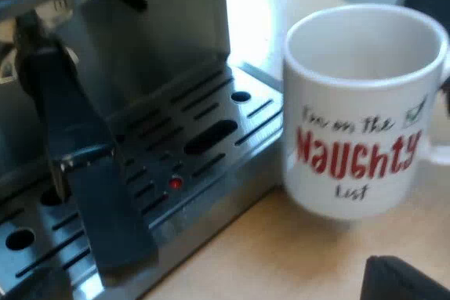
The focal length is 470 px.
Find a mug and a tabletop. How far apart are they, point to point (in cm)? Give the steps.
Mug: at (356, 116), depth: about 23.6 cm
Tabletop: at (262, 273), depth: about 37.0 cm
Difference across the image: about 10.6 cm
Depth difference = 37.0 - 23.6 = 13.4 cm
Straight-line distance = sqrt(difference across the image^2 + depth difference^2) = sqrt(10.6^2 + 13.4^2) = 17.1 cm
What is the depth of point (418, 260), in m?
0.379
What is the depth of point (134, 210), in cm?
16.3
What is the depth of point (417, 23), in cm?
25.4
